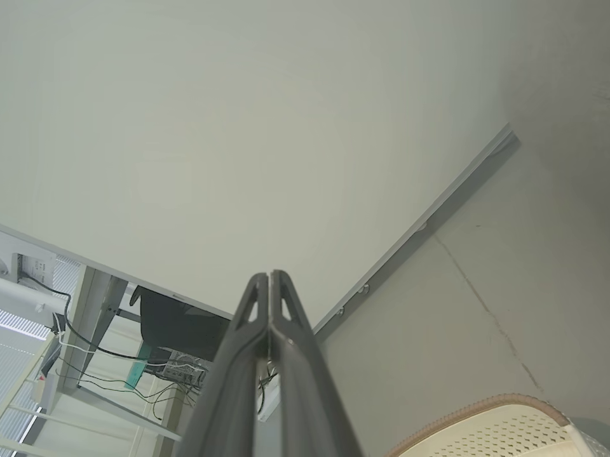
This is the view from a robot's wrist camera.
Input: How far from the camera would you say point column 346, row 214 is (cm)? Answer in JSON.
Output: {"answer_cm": 78.0}
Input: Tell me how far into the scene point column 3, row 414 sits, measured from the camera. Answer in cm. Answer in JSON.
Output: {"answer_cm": 174.0}
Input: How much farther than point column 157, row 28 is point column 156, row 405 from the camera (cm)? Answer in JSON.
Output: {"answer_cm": 168.1}
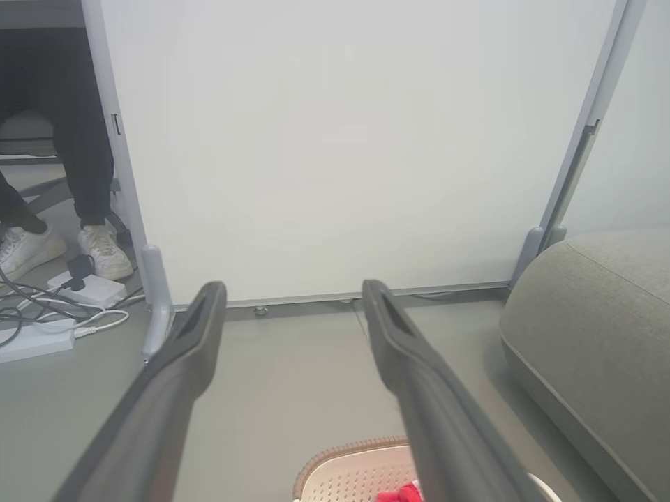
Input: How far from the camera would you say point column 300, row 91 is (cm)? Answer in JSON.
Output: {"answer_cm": 65.4}
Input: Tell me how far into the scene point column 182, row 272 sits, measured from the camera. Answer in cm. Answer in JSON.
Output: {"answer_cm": 76.9}
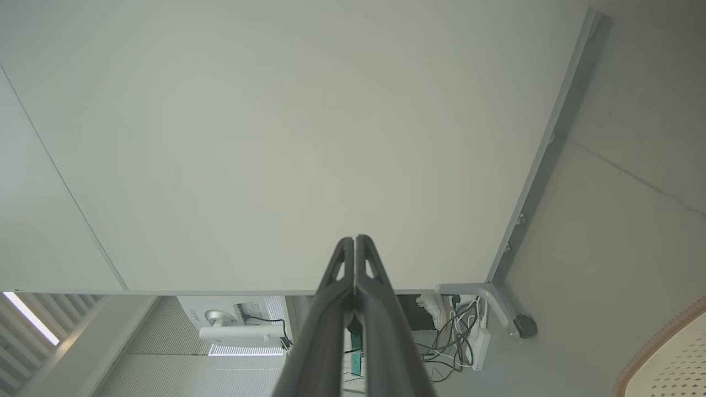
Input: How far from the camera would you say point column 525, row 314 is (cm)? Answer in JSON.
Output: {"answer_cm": 82.6}
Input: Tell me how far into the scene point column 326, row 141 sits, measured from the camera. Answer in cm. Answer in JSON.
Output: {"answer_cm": 63.4}
